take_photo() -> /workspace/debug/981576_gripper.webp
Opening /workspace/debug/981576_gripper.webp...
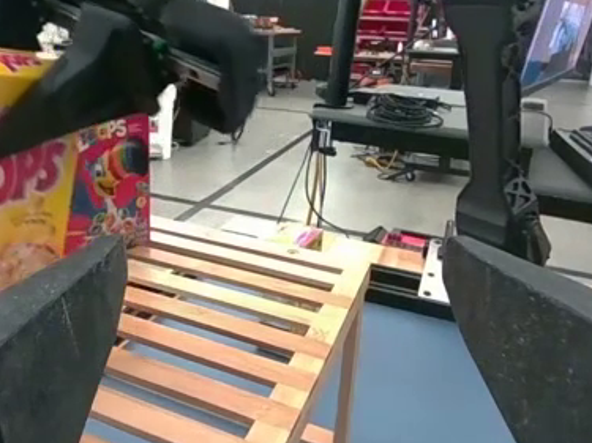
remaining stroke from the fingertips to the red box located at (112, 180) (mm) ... 233
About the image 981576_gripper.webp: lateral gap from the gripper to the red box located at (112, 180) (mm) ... left: 100
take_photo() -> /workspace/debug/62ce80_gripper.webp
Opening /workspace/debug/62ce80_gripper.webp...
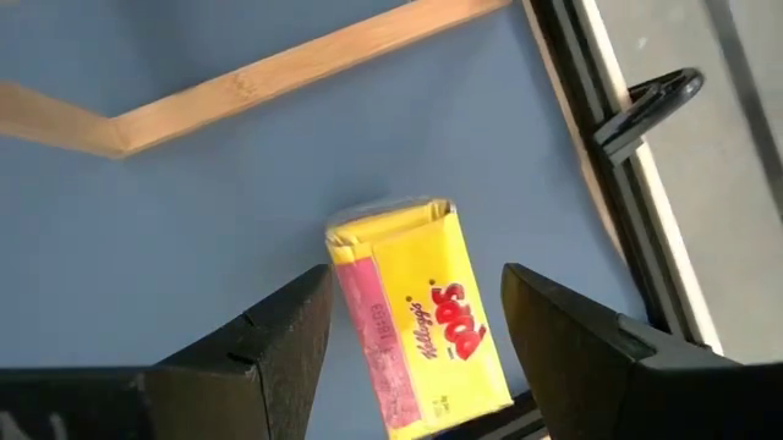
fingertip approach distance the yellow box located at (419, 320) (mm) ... 16
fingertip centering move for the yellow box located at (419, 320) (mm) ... left: 0 and down: 23
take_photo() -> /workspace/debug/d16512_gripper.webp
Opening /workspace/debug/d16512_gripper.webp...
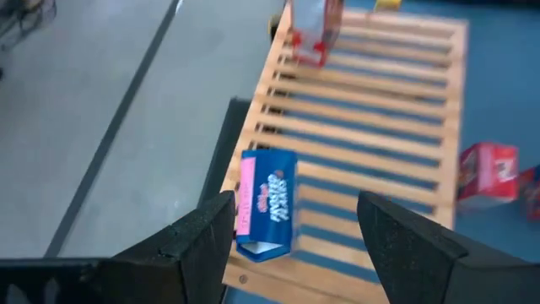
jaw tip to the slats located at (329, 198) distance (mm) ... 203
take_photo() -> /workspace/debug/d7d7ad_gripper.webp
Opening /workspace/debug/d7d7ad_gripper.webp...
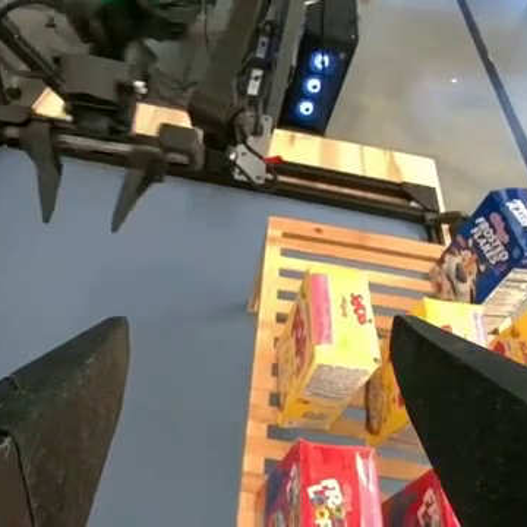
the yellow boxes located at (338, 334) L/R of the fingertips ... right
